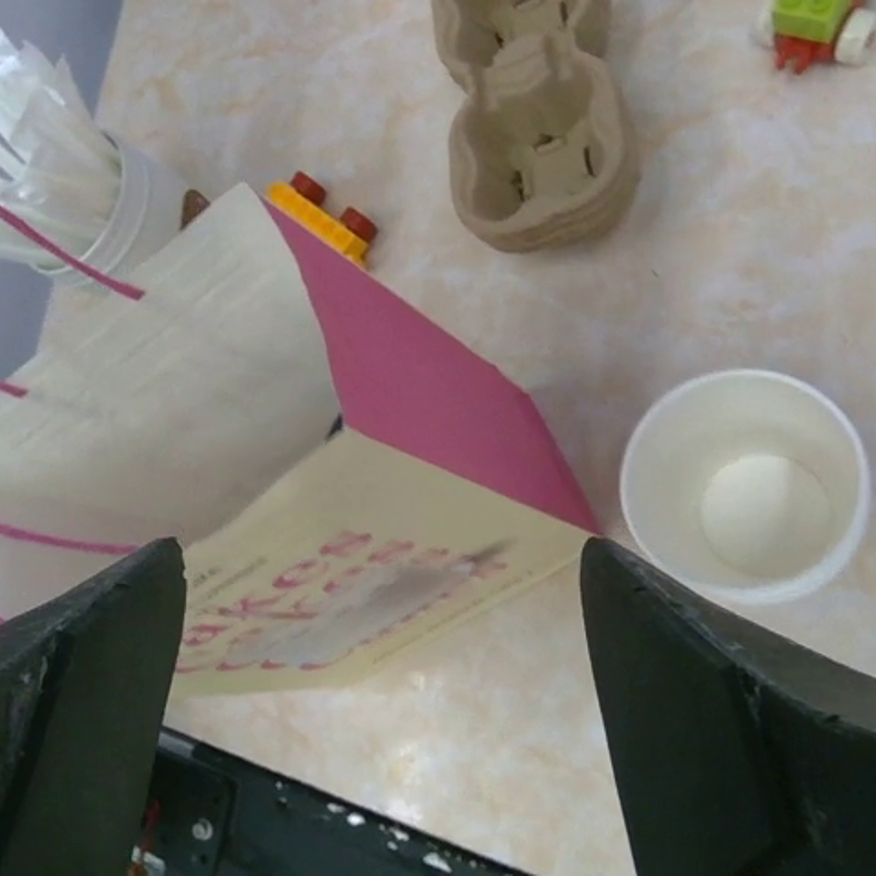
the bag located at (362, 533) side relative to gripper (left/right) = Left
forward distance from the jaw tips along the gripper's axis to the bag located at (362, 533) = 8.8 cm
